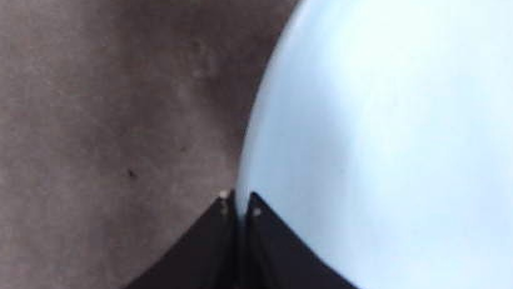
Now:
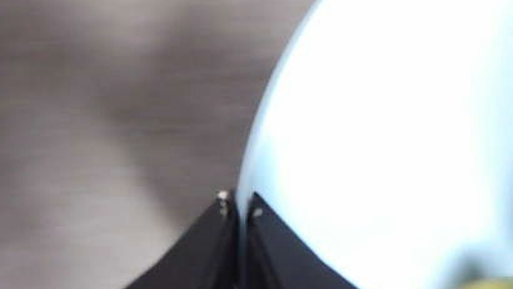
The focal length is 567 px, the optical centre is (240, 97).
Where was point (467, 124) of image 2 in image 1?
out of view
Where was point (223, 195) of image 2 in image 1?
on the gripper
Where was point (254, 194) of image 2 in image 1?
on the gripper
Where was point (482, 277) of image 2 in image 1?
out of view
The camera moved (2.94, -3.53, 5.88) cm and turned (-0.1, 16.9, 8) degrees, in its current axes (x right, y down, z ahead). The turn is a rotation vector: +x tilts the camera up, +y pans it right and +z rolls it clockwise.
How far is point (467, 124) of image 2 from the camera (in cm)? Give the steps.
Same point in image 1: out of view, so can't triangulate
Depth ≈ 17.4 cm
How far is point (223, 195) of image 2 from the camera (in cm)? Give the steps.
Same point in image 1: it moves with the camera, so can't triangulate
Depth ≈ 12.8 cm
